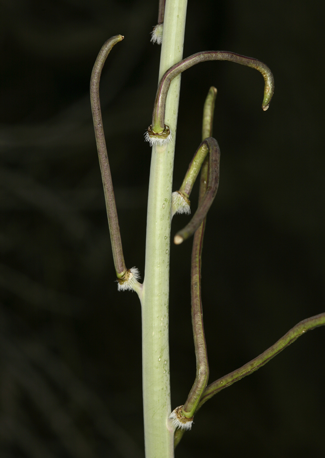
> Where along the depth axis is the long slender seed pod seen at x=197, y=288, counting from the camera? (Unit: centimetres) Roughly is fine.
12 centimetres
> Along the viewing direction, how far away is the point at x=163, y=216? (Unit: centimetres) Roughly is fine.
12 centimetres
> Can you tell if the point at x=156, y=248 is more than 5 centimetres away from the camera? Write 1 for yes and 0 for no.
1
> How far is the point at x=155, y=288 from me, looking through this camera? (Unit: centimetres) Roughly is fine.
12 centimetres
